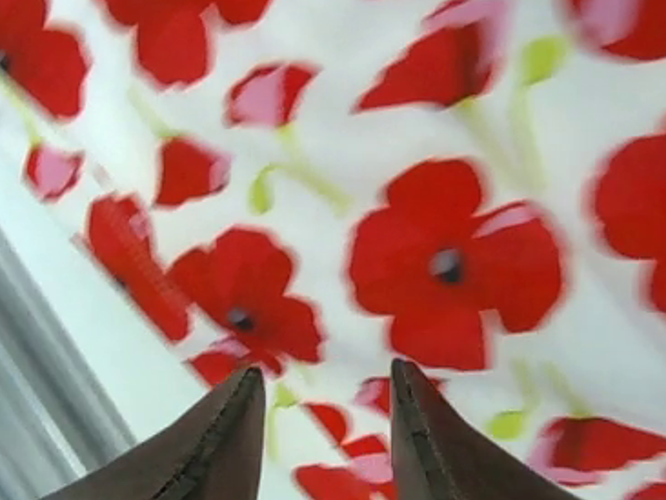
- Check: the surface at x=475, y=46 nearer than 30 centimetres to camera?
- yes
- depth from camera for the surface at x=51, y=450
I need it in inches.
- 13.2 inches
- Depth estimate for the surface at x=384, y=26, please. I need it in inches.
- 8.1 inches
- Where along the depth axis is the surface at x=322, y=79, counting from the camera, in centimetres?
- 21.9 centimetres
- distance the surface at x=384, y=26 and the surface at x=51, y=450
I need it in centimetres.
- 25.2 centimetres
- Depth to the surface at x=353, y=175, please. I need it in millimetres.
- 225 millimetres
